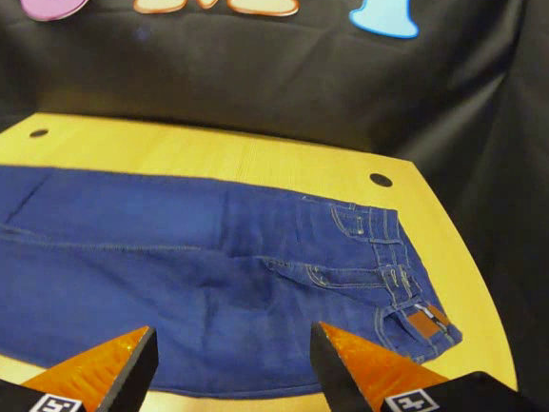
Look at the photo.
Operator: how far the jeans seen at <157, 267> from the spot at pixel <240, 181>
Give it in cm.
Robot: 23.3 cm
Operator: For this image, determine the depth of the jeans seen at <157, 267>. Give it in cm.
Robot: 32.4 cm
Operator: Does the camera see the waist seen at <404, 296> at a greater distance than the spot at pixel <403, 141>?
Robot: no
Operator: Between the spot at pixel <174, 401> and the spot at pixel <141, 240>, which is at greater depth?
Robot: the spot at pixel <141, 240>
